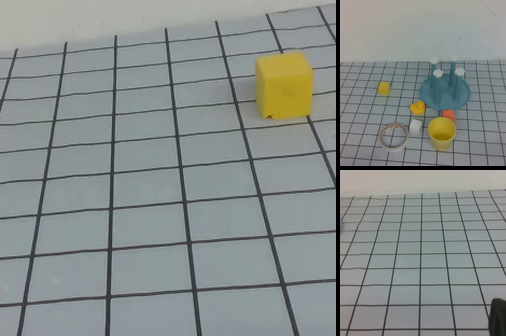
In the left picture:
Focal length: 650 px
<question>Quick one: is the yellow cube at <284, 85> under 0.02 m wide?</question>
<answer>No</answer>
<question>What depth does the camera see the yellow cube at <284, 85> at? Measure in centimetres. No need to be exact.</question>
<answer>~47 cm</answer>
